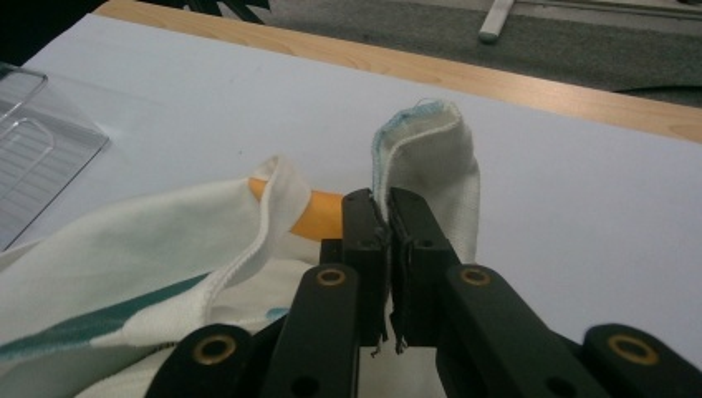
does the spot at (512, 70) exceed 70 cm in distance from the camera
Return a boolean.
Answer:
True
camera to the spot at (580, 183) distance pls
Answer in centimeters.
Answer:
26.6 cm.
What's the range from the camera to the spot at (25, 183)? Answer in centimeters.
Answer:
33.6 cm.
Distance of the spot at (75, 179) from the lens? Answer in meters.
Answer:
0.332 m.
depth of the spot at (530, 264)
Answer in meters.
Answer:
0.239 m.
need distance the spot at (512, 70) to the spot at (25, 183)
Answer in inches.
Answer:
50.6 in.
